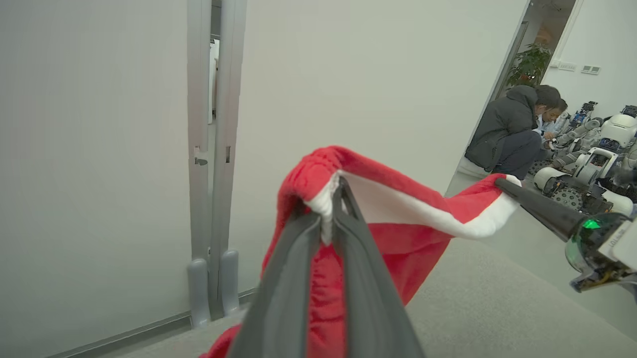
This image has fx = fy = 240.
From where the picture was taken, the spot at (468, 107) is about 32 inches away.
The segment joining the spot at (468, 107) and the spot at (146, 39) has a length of 35 inches.
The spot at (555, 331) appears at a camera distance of 16 inches.
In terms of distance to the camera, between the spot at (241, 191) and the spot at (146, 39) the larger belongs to the spot at (241, 191).
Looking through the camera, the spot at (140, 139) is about 15 inches away.
